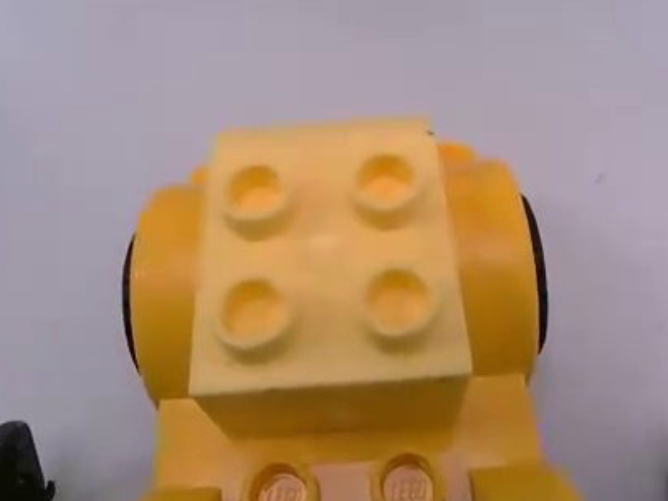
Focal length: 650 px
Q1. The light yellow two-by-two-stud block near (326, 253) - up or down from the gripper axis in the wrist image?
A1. up

